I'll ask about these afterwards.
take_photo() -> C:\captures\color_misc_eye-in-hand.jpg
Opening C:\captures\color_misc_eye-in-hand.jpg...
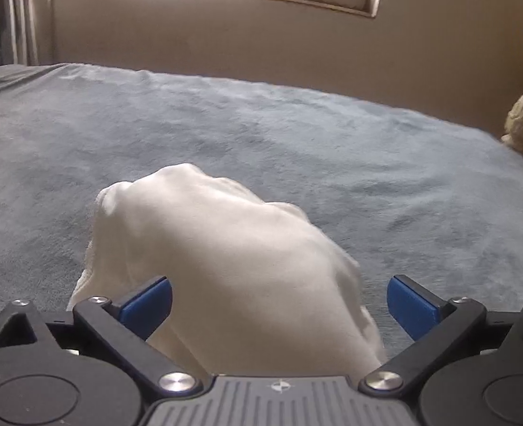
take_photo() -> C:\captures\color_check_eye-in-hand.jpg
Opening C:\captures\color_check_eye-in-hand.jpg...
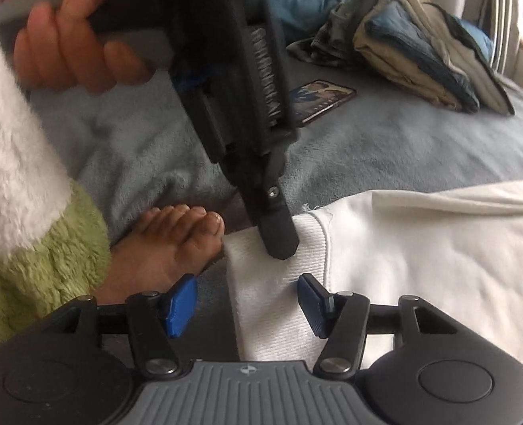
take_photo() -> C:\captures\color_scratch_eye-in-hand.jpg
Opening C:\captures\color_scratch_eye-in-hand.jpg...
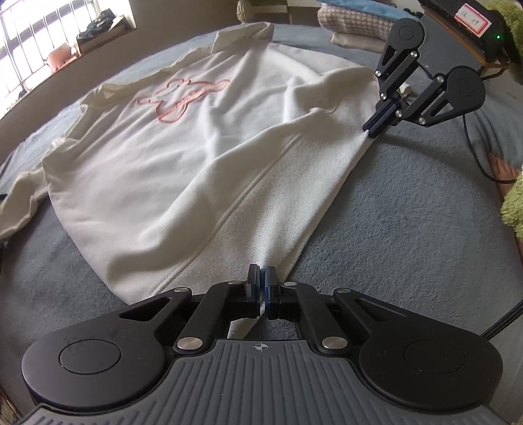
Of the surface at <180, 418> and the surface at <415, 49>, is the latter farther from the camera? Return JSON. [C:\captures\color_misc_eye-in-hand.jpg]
{"value": true}
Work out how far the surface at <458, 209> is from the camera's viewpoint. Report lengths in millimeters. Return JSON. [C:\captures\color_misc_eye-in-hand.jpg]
{"value_mm": 429}
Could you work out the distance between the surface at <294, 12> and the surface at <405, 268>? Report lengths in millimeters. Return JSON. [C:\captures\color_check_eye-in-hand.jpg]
{"value_mm": 569}
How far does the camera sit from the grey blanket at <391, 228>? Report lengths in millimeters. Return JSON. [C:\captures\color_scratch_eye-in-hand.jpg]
{"value_mm": 172}
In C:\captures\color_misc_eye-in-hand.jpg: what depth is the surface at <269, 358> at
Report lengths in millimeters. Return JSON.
{"value_mm": 157}
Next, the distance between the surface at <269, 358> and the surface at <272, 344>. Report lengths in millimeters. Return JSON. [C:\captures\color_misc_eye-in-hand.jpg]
{"value_mm": 7}
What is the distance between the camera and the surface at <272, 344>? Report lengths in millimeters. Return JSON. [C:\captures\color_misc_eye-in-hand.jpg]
{"value_mm": 157}
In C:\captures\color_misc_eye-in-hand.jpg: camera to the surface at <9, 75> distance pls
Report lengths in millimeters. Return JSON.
{"value_mm": 631}
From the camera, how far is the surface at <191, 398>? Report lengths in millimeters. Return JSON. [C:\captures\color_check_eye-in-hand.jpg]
{"value_mm": 47}
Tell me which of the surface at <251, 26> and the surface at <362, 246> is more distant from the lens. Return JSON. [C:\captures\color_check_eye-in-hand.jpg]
{"value": "surface at <362, 246>"}
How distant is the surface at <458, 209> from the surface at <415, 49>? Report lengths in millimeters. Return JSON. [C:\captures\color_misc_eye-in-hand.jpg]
{"value_mm": 959}
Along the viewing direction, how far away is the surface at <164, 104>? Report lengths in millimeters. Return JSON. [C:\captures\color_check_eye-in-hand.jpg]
{"value_mm": 382}
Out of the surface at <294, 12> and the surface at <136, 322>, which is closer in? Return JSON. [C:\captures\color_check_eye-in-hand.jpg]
{"value": "surface at <136, 322>"}
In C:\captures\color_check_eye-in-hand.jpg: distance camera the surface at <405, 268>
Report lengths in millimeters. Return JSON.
{"value_mm": 195}
